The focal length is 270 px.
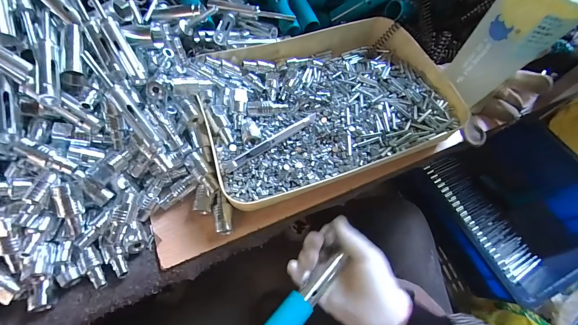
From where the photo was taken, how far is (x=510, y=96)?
39.0cm

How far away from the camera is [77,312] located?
271 millimetres

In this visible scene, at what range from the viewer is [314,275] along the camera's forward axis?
0.31 meters

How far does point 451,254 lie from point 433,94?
16.85 inches

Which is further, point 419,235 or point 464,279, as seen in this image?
point 464,279

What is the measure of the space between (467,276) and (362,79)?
20.20 inches

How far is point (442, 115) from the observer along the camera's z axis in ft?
1.17

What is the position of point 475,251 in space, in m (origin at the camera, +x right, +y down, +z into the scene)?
(0.352, 0.169, 0.508)

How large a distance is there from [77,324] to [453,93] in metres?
0.51

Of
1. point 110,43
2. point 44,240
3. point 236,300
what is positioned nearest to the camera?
point 44,240

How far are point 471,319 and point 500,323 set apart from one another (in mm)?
357

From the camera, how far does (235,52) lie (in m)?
0.37

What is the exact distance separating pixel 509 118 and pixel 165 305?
0.87 metres

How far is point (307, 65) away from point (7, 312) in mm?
450

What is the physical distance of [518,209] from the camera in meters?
0.71

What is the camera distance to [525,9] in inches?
10.15

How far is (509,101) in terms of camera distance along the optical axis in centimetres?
39.5

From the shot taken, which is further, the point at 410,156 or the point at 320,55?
the point at 320,55

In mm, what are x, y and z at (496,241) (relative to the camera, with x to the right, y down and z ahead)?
(483, 184, 627)

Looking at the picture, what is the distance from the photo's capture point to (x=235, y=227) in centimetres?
30.6

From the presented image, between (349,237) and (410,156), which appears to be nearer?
(349,237)

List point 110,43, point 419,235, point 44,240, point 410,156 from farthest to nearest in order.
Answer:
point 419,235 → point 410,156 → point 110,43 → point 44,240

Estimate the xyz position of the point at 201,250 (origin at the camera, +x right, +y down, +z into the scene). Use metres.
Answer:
(-0.097, 0.097, 0.298)
